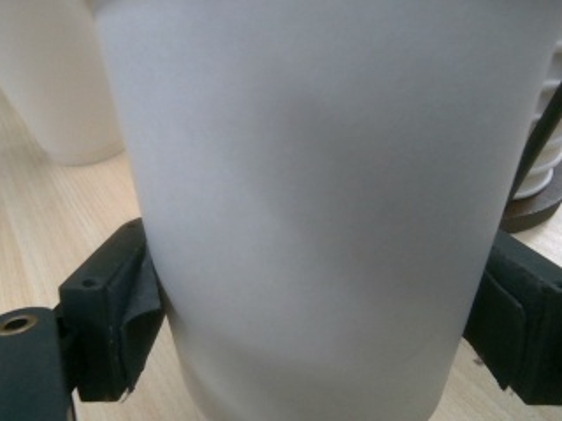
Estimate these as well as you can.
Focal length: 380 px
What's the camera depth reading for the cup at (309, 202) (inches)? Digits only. 1.8
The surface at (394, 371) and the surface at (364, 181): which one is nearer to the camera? surface at (364, 181)
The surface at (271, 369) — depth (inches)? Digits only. 2.5
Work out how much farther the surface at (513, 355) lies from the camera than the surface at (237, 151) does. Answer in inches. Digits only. 1.0
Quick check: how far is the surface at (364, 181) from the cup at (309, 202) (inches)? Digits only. 0.3
